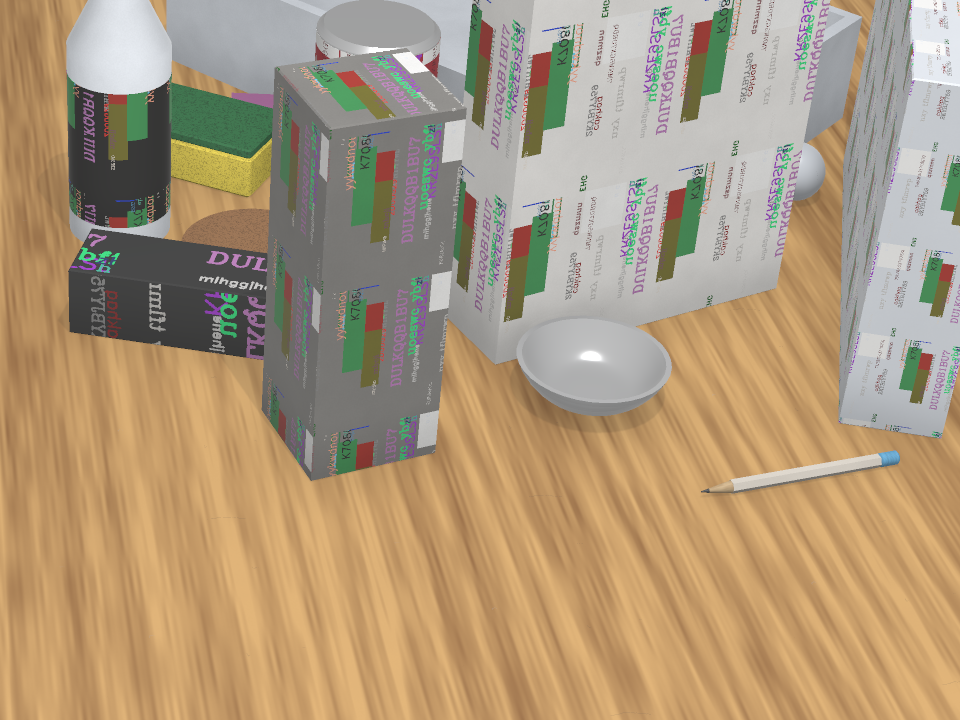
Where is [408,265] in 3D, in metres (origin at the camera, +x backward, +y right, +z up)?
(-1.078, -0.035, 0.046)

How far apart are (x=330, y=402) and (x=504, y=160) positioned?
0.543 ft

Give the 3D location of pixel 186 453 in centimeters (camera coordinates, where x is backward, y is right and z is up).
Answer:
(-113.6, -15.0, -4.8)

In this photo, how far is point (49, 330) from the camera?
1.218m

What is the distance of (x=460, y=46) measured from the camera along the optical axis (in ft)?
5.081

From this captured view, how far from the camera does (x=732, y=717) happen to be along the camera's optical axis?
100.6cm

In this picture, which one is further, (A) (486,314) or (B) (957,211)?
(A) (486,314)

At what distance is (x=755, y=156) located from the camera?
1.250 meters

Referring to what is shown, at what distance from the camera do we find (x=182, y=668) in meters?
1.002

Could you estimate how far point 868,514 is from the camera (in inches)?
44.97

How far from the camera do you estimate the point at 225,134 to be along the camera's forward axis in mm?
1350

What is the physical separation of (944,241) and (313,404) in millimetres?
333

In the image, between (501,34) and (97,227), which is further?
(97,227)

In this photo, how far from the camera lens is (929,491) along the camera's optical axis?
3.817ft

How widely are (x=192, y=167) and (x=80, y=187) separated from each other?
0.097 metres

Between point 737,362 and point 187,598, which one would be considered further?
point 737,362

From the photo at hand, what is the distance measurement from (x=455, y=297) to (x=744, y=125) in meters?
0.187

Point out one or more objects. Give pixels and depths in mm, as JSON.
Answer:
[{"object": "bowl", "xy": [593, 364], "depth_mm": 1228}, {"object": "sponge", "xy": [220, 141], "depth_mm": 1343}]
